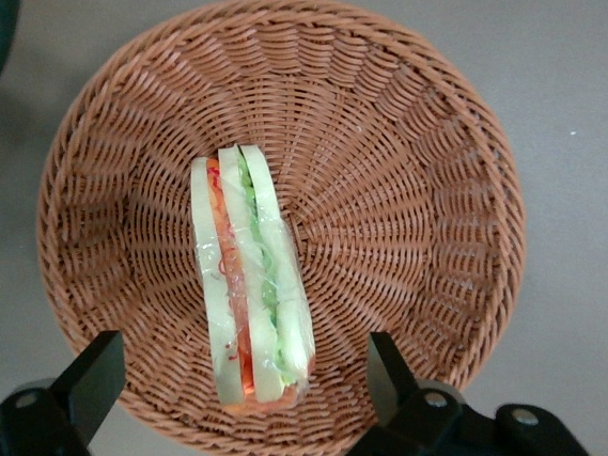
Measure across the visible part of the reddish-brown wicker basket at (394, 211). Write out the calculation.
Real size ≈ 28.9 cm
Edge pixels: (37, 225), (525, 225)
Apparent size = 525 − 37 = 488 px
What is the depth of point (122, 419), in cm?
33.6
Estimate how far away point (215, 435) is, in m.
0.28
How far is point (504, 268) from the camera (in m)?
0.24
